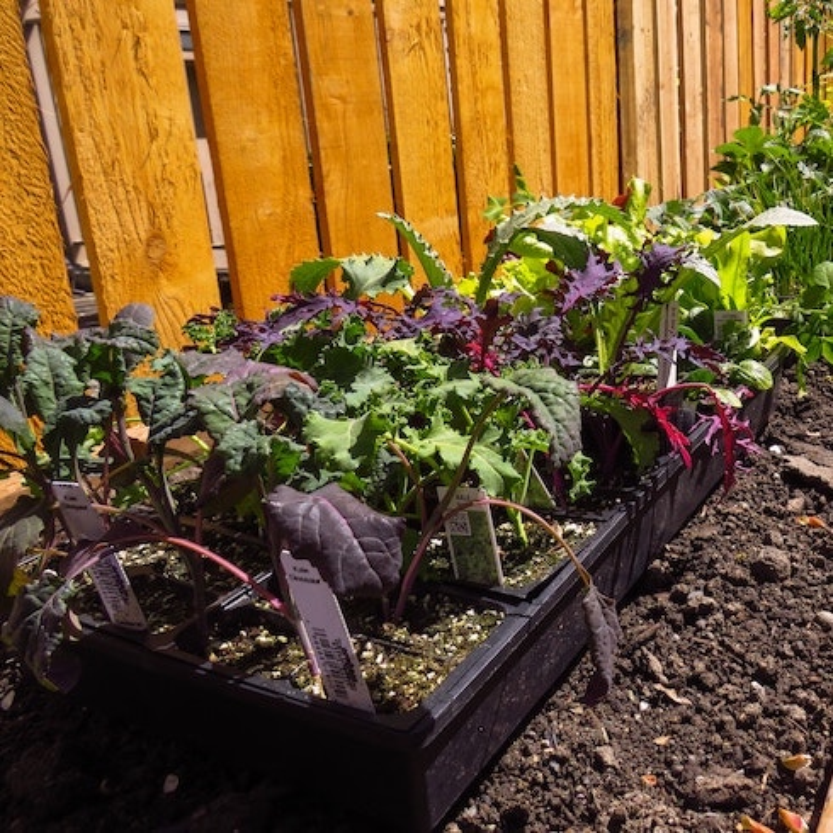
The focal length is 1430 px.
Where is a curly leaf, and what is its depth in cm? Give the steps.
Location: (339, 538)
Endpoints: (267, 497), (398, 575)
Size in the image = sqrt((398 - 267)^2 + (575 - 497)^2) = 152 px
Actual size: about 7.7 cm
Distance = focal length * actual size / size in the image = 1430 * 7.7 / 152 = 72.4 cm
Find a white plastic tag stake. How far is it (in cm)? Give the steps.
Location: (327, 633)
Endpoints: (286, 549), (366, 711)
Size in the image = sqrt((366 - 286)^2 + (711 - 549)^2) = 181 px
Actual size: about 9.8 cm
Distance = focal length * actual size / size in the image = 1430 * 9.8 / 181 = 77.4 cm
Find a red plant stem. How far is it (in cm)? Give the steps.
Location: (199, 553)
Endpoints: (96, 544), (291, 614)
Size in the image = sqrt((291 - 96)^2 + (614 - 544)^2) = 207 px
Actual size: about 11.8 cm
Distance = focal length * actual size / size in the image = 1430 * 11.8 / 207 = 81.5 cm
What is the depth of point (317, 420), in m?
0.82
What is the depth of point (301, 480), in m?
0.81
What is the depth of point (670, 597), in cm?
106.7
